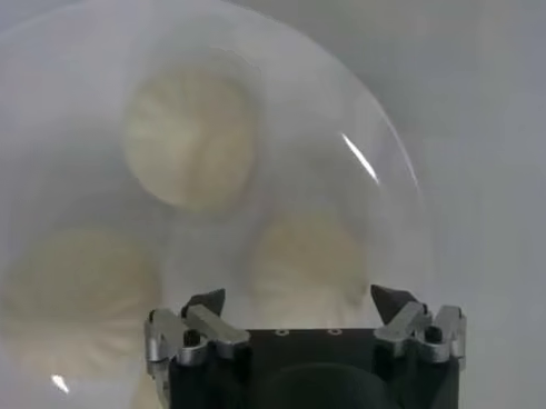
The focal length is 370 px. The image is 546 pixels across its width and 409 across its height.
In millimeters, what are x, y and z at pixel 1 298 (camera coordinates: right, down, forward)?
(-151, 52, 206)

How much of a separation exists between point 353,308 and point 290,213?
8.0 centimetres

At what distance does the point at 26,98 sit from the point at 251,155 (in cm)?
13.1

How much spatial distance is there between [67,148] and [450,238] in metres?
0.277

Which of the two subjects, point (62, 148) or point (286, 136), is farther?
point (286, 136)

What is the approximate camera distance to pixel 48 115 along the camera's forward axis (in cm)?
21.0

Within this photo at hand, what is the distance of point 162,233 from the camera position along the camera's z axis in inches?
9.01

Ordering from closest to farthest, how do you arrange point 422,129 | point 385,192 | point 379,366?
point 379,366
point 385,192
point 422,129

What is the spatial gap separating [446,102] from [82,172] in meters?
0.267

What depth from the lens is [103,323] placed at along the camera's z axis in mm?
219

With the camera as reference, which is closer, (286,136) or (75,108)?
(75,108)

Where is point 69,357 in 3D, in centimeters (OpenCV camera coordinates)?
(-11.8, 8.9, 21.3)

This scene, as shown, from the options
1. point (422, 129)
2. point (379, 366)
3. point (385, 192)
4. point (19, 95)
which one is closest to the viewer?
point (379, 366)

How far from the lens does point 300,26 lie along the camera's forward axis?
10.26 inches

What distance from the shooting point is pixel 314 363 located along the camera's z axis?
0.141 meters

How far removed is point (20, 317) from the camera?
0.208 meters

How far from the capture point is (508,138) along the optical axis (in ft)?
0.993

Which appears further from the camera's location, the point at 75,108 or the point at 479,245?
the point at 479,245

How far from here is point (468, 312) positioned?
0.288 metres

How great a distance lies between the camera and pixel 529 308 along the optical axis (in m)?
0.304

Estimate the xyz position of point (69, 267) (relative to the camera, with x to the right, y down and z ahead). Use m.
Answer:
(-0.119, 0.037, 0.215)

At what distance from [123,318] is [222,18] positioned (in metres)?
0.189

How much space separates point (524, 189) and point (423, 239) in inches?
4.82
